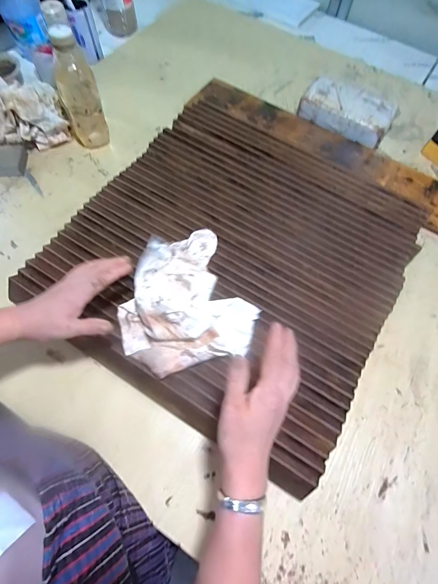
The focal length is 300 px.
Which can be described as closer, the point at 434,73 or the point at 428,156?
the point at 428,156

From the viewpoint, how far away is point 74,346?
491 millimetres

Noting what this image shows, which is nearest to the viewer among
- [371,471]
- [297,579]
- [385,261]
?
[297,579]

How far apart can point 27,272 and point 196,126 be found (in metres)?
0.465

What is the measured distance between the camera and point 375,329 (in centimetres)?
48.5

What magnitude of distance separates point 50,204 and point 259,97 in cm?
57.8

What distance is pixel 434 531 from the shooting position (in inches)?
16.36

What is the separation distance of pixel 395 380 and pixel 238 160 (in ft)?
1.685

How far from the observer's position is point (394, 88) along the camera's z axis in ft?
2.642

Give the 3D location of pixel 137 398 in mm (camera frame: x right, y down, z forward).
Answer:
(-131, 171, 477)

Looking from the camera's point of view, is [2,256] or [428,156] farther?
[428,156]

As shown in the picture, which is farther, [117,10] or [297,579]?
[117,10]

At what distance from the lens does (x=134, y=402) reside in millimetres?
477

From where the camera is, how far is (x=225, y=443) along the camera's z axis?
11.75 inches

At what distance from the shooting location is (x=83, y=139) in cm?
67.3

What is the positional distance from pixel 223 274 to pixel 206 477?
313mm

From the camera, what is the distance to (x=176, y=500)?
0.420 m

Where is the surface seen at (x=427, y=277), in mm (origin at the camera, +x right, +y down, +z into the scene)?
(410, -29, 584)

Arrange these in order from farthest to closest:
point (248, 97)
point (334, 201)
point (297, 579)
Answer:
point (248, 97) → point (334, 201) → point (297, 579)

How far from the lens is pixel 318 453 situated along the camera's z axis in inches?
16.21

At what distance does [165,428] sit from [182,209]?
388mm

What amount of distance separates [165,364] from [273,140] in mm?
541

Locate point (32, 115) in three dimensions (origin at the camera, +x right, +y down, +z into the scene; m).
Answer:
(-0.384, -0.364, 0.612)
